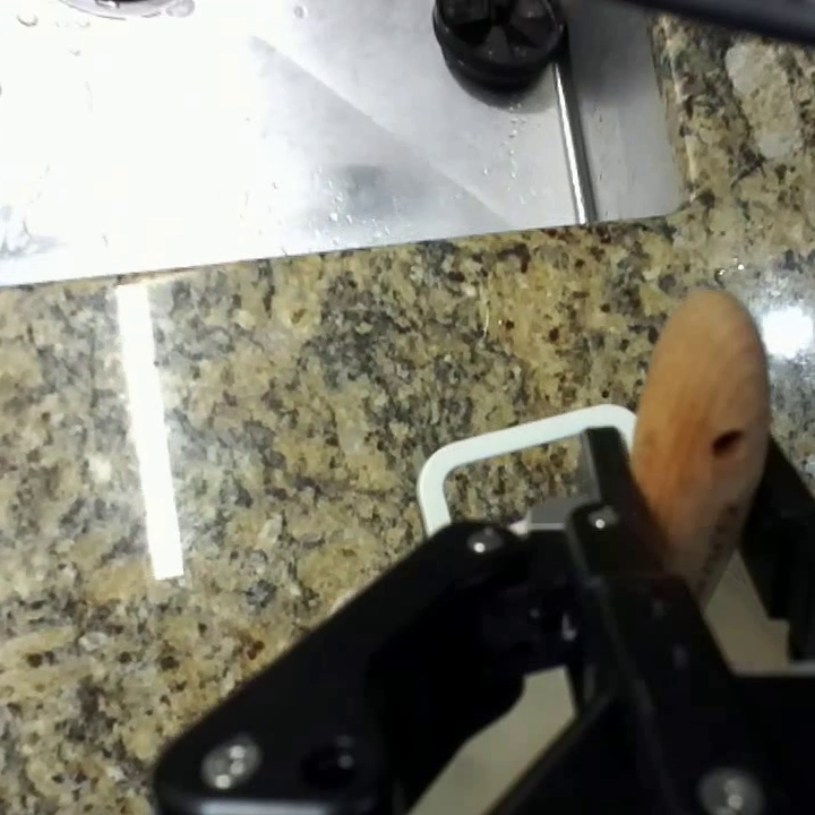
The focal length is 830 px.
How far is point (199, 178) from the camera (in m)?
0.516
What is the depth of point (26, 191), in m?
0.491
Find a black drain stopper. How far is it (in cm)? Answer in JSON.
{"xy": [499, 35], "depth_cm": 53.4}
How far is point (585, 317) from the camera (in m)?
0.389
